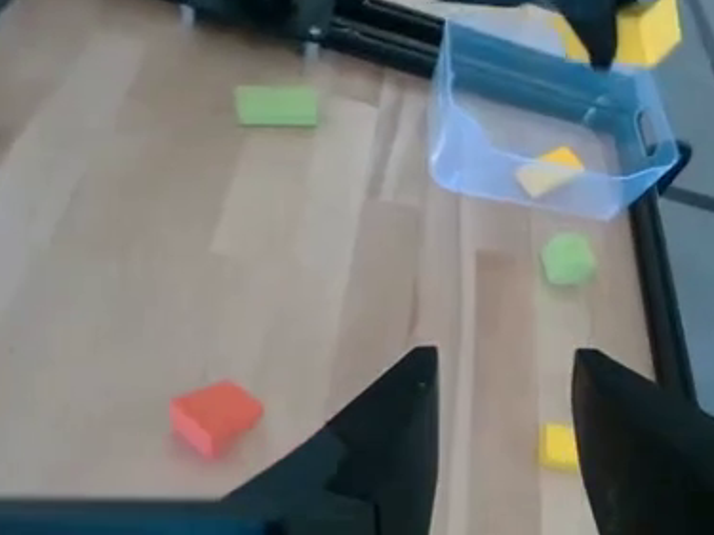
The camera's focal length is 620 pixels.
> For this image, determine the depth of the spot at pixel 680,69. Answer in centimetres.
238.5 centimetres, roughly.
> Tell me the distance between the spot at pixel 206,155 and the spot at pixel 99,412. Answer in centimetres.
Best guess: 20.5 centimetres.
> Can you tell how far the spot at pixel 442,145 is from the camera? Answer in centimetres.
It's 48.6 centimetres away.
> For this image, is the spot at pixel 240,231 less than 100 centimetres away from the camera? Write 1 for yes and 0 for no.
1
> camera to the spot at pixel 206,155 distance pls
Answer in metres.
I'd estimate 0.480 metres.
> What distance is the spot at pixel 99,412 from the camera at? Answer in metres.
Estimated at 0.359 metres.
